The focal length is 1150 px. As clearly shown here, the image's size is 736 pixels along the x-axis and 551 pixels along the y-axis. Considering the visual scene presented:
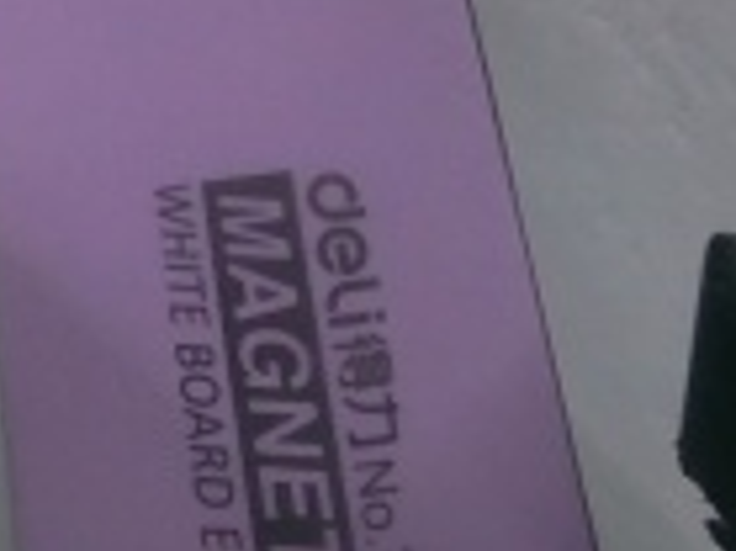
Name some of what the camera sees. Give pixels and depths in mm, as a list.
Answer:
- eraser (262, 368): 104 mm

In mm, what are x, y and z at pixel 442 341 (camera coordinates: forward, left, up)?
(107, -6, -6)

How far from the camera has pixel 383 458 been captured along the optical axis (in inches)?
4.08

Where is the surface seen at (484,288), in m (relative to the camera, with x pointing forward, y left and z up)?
(0.109, -0.010, -0.001)

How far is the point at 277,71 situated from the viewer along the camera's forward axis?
0.362 feet

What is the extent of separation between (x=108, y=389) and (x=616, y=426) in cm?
6.3

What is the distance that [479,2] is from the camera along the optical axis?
0.147 m

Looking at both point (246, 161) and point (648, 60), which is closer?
point (246, 161)

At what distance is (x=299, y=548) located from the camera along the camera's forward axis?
0.330 feet

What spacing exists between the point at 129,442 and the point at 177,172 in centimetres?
2.5

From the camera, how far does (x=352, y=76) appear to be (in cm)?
11.1

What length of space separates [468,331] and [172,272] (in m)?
0.028

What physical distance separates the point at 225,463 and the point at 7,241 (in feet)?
0.094

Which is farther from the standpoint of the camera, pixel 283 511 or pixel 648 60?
pixel 648 60

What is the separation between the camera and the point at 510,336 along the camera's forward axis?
10.8cm

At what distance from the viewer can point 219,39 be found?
4.33 inches

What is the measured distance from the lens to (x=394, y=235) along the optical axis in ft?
0.356
